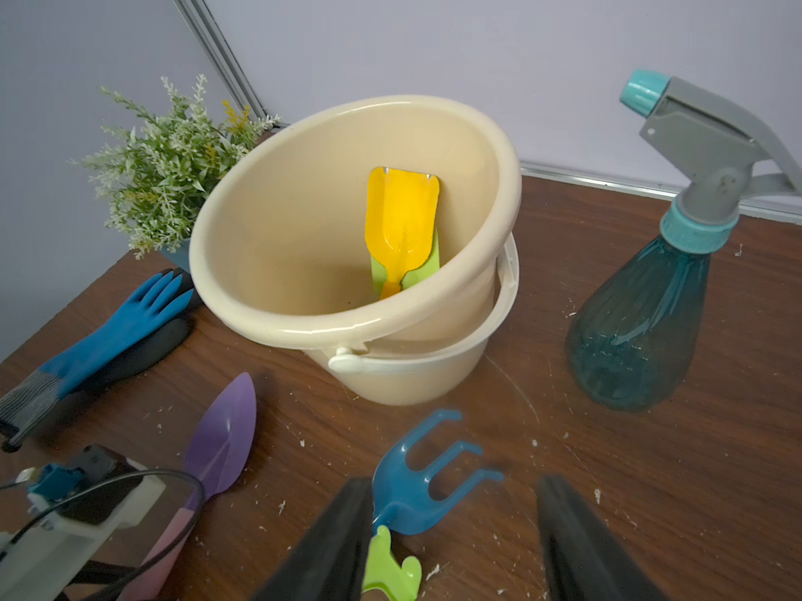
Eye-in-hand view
* **gripper aim correction toward the yellow trowel at column 401, row 193 (millimeters):** left 38, then up 33
* **the teal spray bottle at column 632, row 334 lateral position vs fingertips (millimeters):** right 129
* **alignment offset from the tool axis to the potted plant at column 158, row 176 (millimeters):** left 254, then up 48
* **the cream bucket at column 278, row 249 left or right of hand:** left
